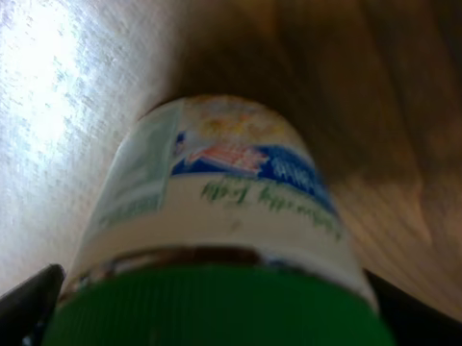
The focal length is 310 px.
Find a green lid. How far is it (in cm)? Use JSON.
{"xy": [205, 306], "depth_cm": 4.5}
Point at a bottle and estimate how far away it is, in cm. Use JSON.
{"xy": [216, 264], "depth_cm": 4.8}
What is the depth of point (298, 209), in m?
0.060
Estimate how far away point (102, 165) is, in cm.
11.3
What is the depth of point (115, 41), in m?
0.086
